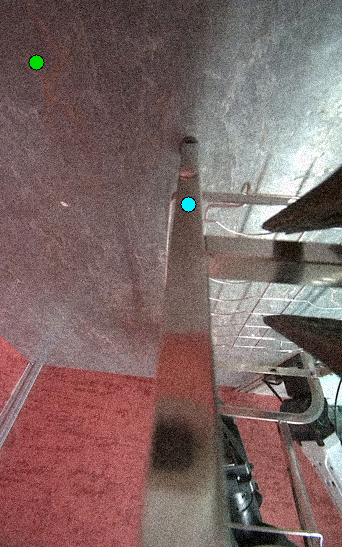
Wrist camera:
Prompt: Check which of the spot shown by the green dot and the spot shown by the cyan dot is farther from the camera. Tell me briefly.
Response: The spot shown by the green dot is deeper.

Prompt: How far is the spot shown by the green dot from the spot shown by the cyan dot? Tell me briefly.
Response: Roughly 6.5 inches.

